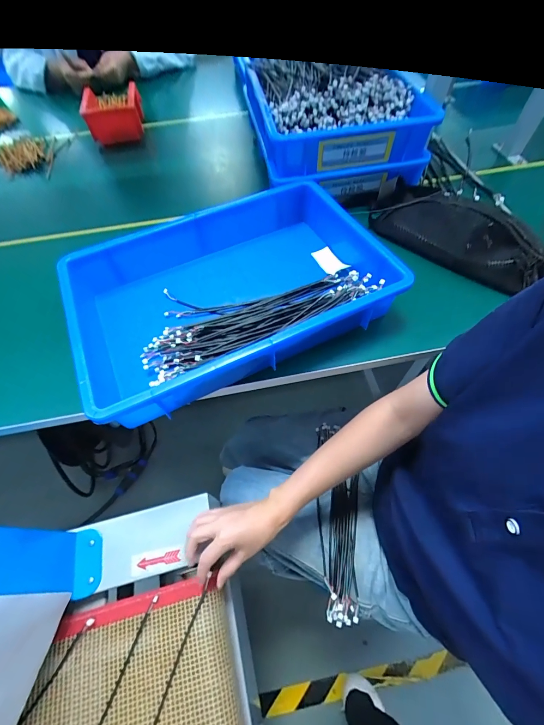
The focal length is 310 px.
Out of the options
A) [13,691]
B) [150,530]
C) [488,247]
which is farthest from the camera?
[488,247]

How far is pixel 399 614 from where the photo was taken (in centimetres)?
44.6

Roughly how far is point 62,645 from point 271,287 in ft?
1.803

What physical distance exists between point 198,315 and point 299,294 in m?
0.160

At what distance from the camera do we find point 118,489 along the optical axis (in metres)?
1.016

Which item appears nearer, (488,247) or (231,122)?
(488,247)

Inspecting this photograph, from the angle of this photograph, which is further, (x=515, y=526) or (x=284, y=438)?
(x=284, y=438)

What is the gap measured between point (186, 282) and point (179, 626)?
0.479 metres

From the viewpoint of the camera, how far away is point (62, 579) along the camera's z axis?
39.0 centimetres

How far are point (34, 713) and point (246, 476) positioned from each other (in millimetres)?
362

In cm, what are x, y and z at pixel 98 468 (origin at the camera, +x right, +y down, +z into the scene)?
(-55.9, 34.2, 100.7)

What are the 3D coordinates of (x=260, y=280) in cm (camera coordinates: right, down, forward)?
(-1.9, -13.2, 50.2)

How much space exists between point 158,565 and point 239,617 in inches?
19.27

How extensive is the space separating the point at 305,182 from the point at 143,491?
102.9cm

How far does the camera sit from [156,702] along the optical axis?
362 mm

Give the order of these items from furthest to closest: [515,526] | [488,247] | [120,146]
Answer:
[120,146] > [488,247] > [515,526]

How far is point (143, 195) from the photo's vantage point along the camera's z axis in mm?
1014

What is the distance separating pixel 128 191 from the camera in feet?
3.247

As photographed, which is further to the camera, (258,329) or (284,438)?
(284,438)

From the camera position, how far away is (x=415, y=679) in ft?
2.523

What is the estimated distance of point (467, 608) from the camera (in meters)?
0.279

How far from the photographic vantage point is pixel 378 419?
398 millimetres

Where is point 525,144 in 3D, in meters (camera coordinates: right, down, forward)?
(0.528, -0.455, 0.651)
